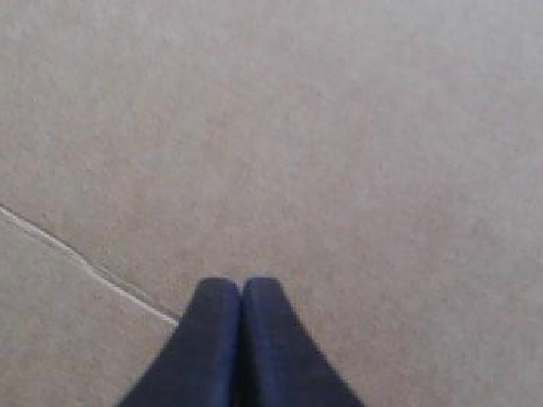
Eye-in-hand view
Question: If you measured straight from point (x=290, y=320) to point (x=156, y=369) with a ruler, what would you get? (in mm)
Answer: About 22 mm

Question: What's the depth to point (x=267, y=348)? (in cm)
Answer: About 9.6 cm

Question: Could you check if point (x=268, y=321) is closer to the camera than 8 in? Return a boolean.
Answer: True

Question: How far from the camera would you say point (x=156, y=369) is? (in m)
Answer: About 0.090 m

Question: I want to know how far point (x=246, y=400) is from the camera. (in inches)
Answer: About 3.9 in

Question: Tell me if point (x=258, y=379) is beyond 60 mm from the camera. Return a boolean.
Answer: True

